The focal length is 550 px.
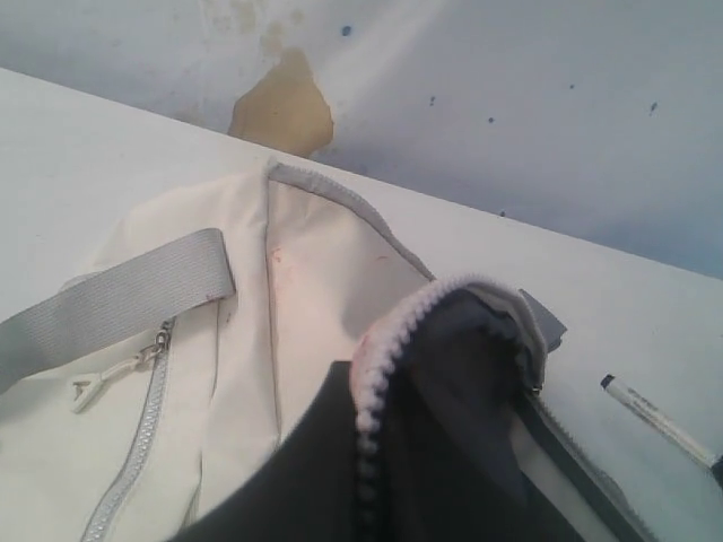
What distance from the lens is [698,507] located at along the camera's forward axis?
1.392 ft

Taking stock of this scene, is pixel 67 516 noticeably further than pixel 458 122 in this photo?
No

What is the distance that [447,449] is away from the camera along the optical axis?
8.2 cm

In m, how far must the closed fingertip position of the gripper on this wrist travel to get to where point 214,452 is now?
0.222

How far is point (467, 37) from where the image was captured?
1.669 ft

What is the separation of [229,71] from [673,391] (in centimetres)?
51.6

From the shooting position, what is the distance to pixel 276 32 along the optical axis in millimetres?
516

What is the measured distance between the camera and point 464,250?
57.6cm

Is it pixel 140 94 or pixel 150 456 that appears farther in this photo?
pixel 140 94

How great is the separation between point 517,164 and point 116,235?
1.381 feet

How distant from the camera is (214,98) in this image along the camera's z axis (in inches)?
22.58

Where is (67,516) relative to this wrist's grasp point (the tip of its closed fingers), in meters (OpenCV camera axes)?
(-0.153, 0.108, 0.171)

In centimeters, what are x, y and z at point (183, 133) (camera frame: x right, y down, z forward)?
(-18.1, -11.6, 57.5)

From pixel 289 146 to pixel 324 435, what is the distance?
55.0cm

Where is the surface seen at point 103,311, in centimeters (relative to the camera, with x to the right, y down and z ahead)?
(-15.7, 4.0, 34.3)

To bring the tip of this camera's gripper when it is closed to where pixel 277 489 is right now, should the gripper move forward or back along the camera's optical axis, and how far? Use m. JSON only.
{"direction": "back", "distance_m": 0.050}

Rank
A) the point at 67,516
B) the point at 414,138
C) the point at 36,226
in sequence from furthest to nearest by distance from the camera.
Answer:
the point at 414,138 > the point at 36,226 > the point at 67,516

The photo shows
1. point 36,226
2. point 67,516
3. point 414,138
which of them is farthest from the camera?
point 414,138

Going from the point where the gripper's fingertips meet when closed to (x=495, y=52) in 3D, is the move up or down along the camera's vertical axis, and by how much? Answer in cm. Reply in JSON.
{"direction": "up", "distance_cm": 21.2}

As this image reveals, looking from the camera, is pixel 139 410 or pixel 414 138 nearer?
pixel 139 410

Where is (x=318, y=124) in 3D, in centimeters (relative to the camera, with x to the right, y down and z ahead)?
(-4.4, -13.0, 59.3)

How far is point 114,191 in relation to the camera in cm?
48.3

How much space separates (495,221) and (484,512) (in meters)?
0.587

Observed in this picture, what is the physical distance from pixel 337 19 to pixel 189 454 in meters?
0.379

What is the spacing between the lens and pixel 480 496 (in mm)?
70

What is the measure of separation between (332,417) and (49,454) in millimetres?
294

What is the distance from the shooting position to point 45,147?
1.634ft
